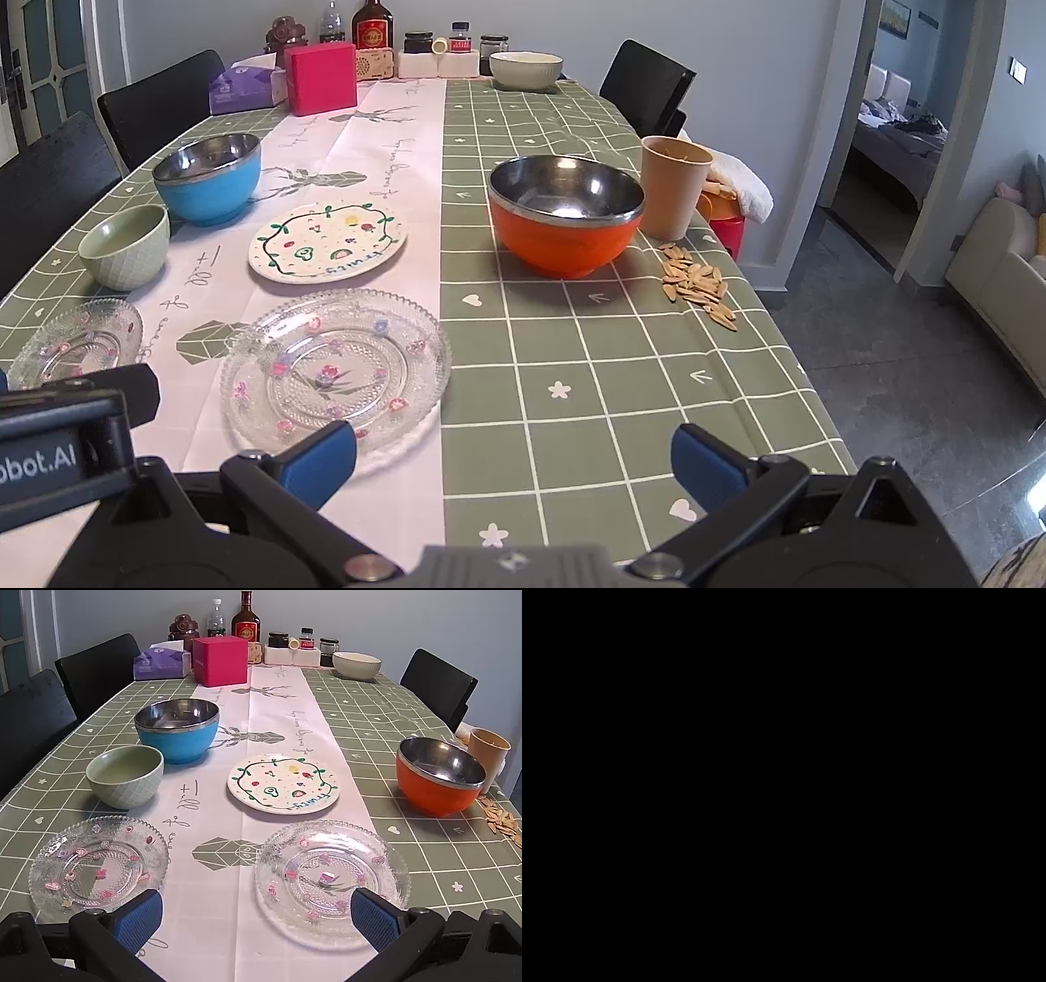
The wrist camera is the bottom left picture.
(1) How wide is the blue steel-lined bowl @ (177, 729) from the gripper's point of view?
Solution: roughly 4.5 inches
